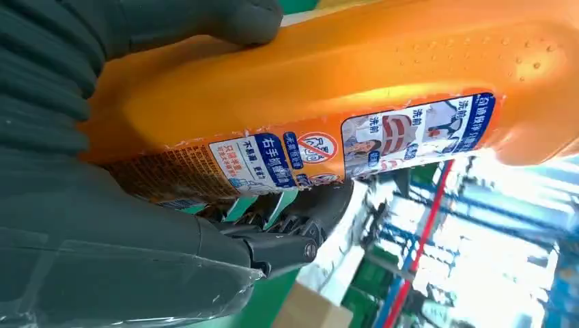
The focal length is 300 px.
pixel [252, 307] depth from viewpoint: 64.1 centimetres
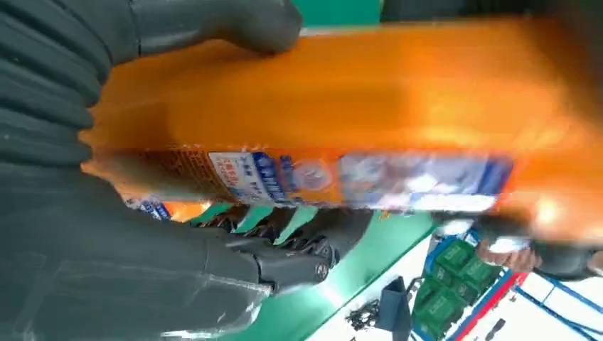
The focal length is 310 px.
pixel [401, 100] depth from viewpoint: 10.9 centimetres
